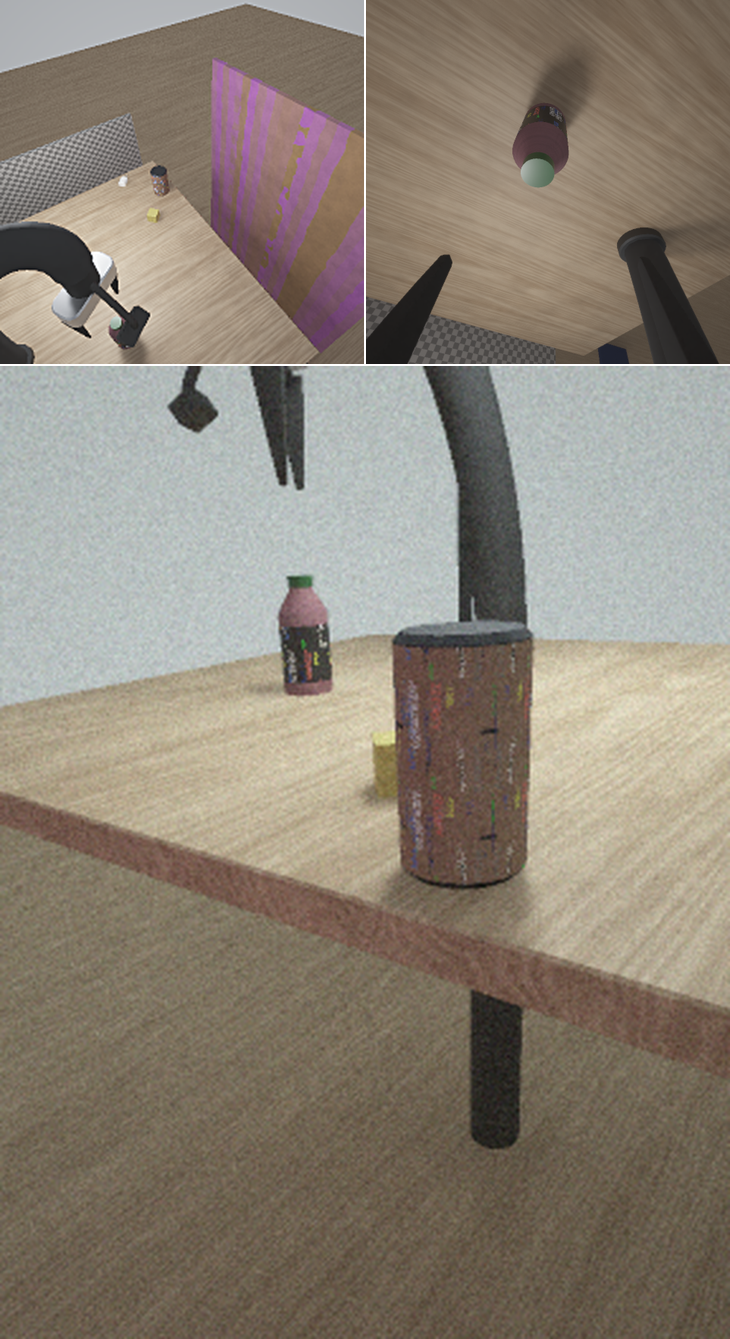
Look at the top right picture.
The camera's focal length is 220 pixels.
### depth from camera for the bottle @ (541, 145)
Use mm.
201mm, roughly.

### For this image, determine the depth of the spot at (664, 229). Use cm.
Its depth is about 40.6cm.

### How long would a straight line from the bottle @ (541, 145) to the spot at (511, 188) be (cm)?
Somewhere around 18.1cm.

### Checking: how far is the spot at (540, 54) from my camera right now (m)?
Close to 0.258m.

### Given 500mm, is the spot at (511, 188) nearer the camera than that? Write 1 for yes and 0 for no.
1

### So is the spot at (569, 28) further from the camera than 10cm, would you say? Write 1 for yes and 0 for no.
1

